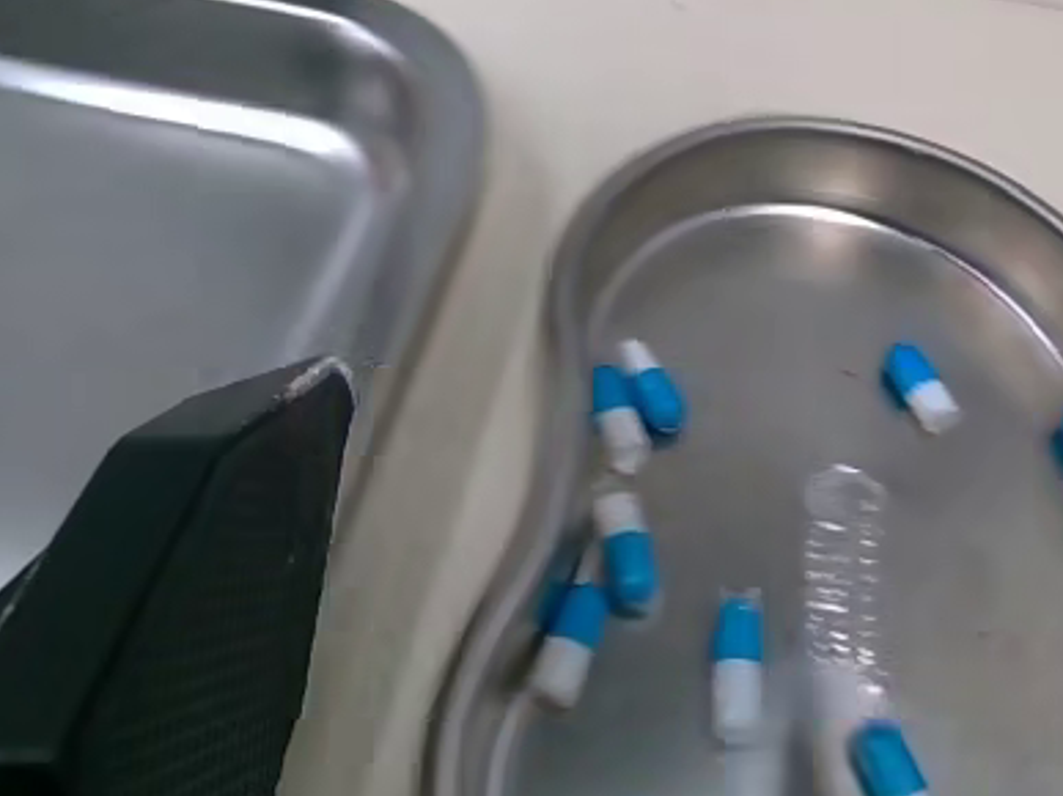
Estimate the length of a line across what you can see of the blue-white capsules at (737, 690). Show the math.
Real span ≈ 2.3 cm
Edge pixels: (737, 597), (737, 745)
Span in pixels = 745 - 597 = 148 px
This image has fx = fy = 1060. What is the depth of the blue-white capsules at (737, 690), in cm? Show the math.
Depth = focal length * real span / span in pixels = 1060 * 2.3 / 148 = 16.5 cm
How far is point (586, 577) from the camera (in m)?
0.169
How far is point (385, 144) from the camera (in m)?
0.232
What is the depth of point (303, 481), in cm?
8.7
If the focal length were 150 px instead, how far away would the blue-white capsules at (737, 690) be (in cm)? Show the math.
Depth = focal length * real span / span in pixels = 150 * 2.3 / 148 = 2.3 cm
